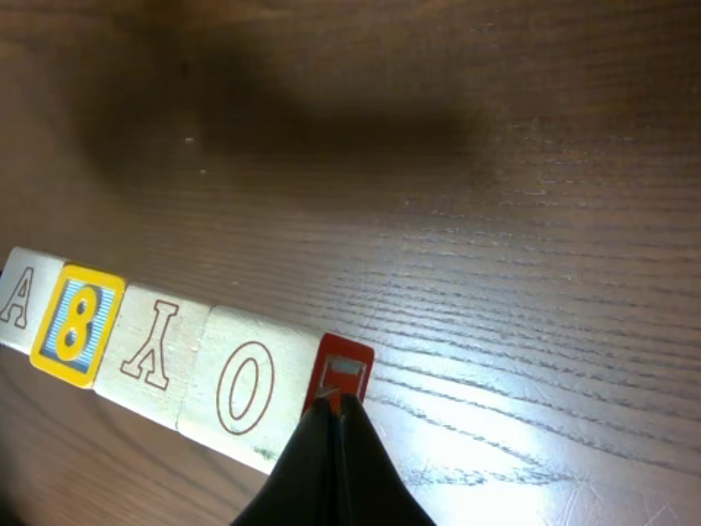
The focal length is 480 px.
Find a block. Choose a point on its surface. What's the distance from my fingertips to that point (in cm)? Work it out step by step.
Where the fingertips would meet: at (320, 435), depth: about 9.5 cm
Block: at (145, 367), depth: about 12.0 cm
Ahead = object depth - fingertip depth = 12.0 - 9.5 = 2.5 cm
Right of the fingertips: about -4.4 cm
Down from the fingertips: about -0.8 cm
Total distance = sqrt(ahead^2 + right^2 + down^2) = sqrt(2.5^2 + (-4.4)^2 + (-0.8)^2) = 5.1 cm
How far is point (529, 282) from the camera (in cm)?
17.5
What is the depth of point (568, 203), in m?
0.17
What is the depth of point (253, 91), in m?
0.22
